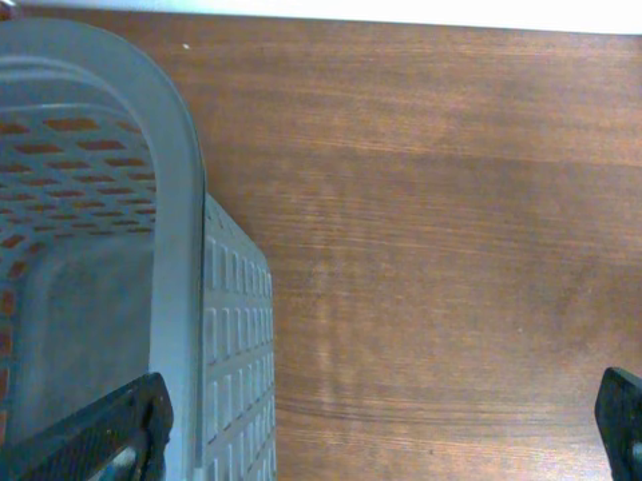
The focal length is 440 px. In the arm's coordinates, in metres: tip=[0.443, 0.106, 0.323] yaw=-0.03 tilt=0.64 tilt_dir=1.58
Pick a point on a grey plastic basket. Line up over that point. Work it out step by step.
Grey plastic basket: pixel (91, 201)
Going straight down, the gripper lands at: (393, 340)
Error right in the picture: about -0.237 m
Error up in the picture: about 0.106 m
Picture right, in the arm's axes = (cos(yaw), sin(yaw)) = (cos(-0.03), sin(-0.03)) = (1.000, -0.030)
Picture up, in the arm's axes = (-sin(yaw), cos(yaw)) = (0.030, 1.000)
Move = error right * picture right + error up * picture up = -0.237 * (1.000, -0.030) + 0.106 * (0.030, 1.000) = (-0.234, 0.113) m
New position = tip + move = (0.443, 0.106) + (-0.234, 0.113) = (0.209, 0.219) m
Length of the move = sqrt((-0.234)^2 + 0.113^2) = 0.260 m
Lined up before moving (within 0.02 m)? 0.260 >= 0.02, so no
